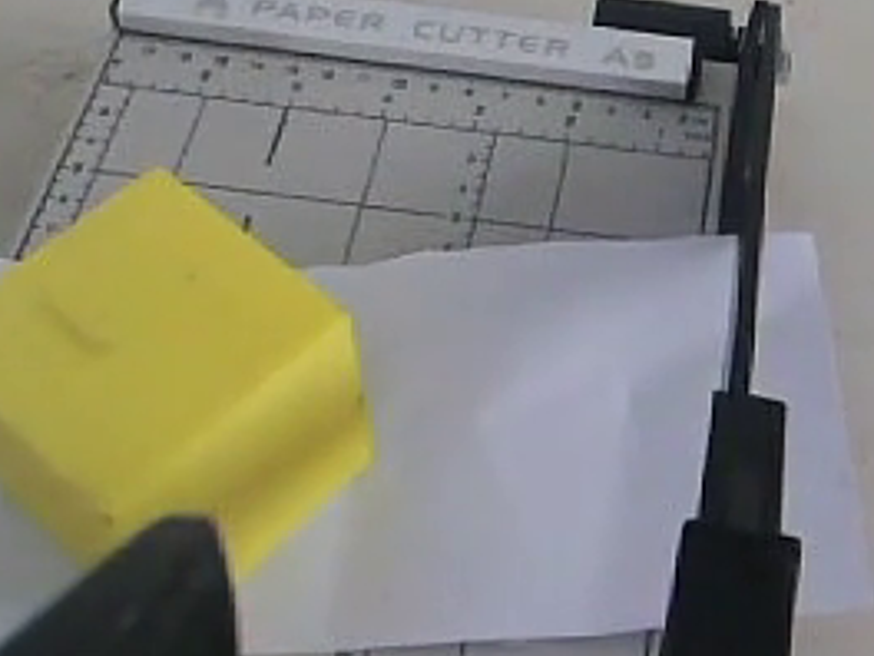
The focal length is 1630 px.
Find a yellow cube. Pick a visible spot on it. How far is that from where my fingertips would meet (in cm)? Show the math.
Where the fingertips would meet: at (669, 639), depth ≈ 12.1 cm
Yellow cube: at (150, 366), depth ≈ 32.7 cm
Ahead = object depth - fingertip depth = 32.7 - 12.1 = 20.6 cm
Right of the fingertips ≈ -10.3 cm
Down from the fingertips ≈ 0.4 cm
Straight-line distance = √(ahead² + right² + down²) = √(20.6² + (-10.3)² + 0.4²) = 23.0 cm
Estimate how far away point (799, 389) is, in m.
0.414
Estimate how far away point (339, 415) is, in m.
0.356
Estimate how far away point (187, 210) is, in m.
0.352
